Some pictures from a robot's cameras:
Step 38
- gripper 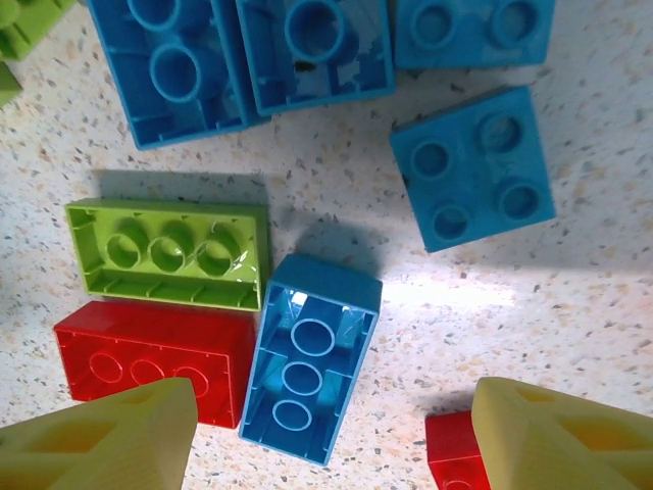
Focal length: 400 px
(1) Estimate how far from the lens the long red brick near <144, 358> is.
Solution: 5.3in or so.
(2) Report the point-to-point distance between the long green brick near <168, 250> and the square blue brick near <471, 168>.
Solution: About 3.7in, straight-line.
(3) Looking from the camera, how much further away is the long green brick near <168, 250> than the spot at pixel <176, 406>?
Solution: About 1.8in.
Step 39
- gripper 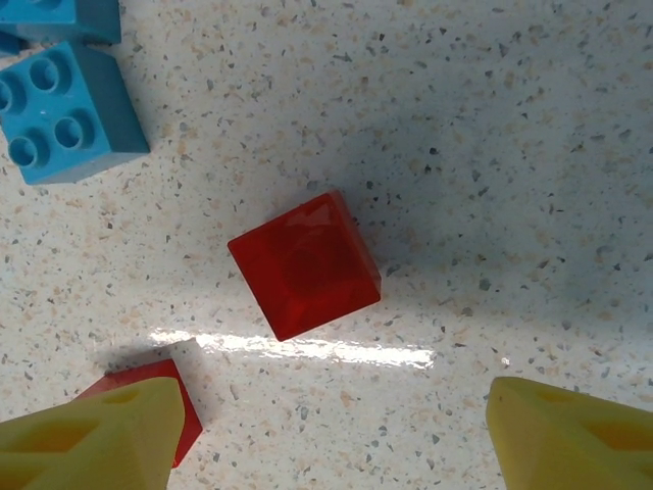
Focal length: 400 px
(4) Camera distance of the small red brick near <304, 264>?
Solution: Estimated at 4.3in.
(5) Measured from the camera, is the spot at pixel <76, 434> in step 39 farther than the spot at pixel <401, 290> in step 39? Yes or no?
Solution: no
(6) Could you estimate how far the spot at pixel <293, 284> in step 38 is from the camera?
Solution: Approximately 4.4in.
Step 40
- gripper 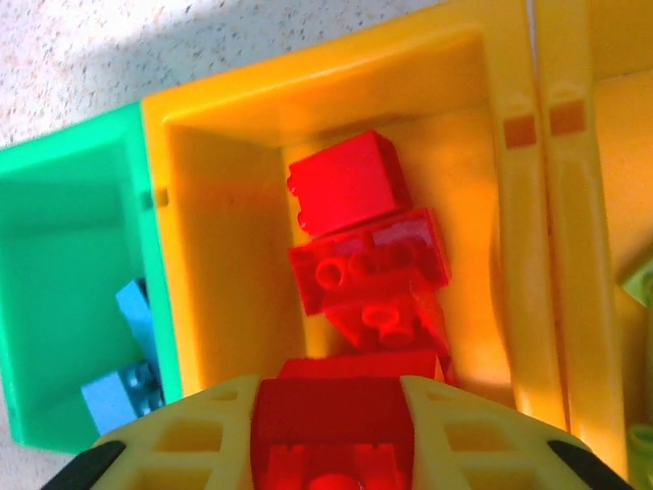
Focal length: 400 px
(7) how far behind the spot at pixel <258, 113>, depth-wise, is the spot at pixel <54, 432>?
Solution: The gap is 2.8in.
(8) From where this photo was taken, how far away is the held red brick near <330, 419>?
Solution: I'd estimate 2.9in.
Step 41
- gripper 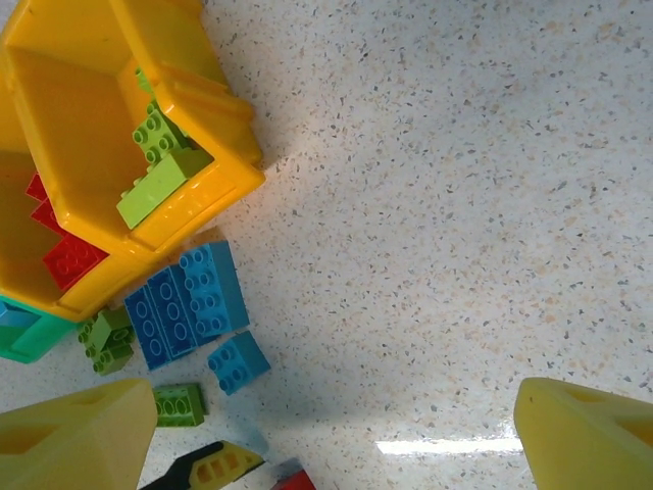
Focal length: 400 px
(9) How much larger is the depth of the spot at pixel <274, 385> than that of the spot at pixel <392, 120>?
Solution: Estimated 2.4in.
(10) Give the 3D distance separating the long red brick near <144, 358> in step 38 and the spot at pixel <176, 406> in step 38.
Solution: It's about 2.3in.
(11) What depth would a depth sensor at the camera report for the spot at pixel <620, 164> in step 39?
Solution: Somewhere near 4.4in.
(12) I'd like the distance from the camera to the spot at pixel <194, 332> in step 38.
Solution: The depth is 5.3in.
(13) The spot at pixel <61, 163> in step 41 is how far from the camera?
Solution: It's about 10.4in away.
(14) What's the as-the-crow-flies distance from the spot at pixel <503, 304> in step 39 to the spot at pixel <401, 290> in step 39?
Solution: roughly 1.3in
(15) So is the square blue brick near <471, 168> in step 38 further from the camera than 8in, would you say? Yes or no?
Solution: no
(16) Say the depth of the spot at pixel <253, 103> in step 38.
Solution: That's 3.8in.
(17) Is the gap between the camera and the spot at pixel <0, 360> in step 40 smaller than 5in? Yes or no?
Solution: no
